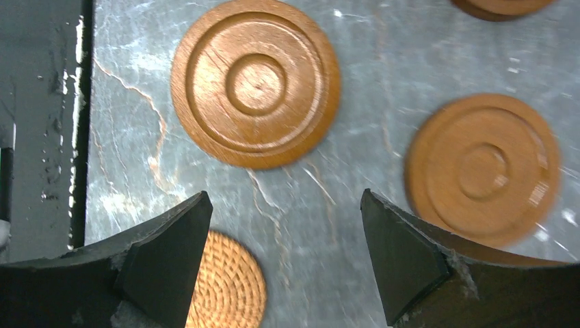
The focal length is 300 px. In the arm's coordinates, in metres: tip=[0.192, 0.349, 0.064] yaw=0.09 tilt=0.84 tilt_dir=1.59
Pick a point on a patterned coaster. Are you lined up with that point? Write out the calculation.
Patterned coaster: at (228, 283)
Going straight down, the gripper lands at: (279, 184)
Offset right in the image ≈ -0.035 m
Offset up in the image ≈ -0.068 m
Image right, in the arm's axes = (cos(yaw), sin(yaw)) = (cos(0.09), sin(0.09)) = (0.996, 0.090)
Image up, in the arm's axes = (-sin(yaw), cos(yaw)) = (-0.090, 0.996)
Move = offset right × image right + offset up × image up = -0.035 × (0.996, 0.090) + (-0.068) × (-0.090, 0.996) = (-0.029, -0.071) m
New position = tip + move = (0.192, 0.349) + (-0.029, -0.071) = (0.163, 0.278) m
Length of the move = √((-0.029)² + (-0.071)²) = 0.077 m
Lined up (within 0.02 m)? 0.077 ≥ 0.02, so no
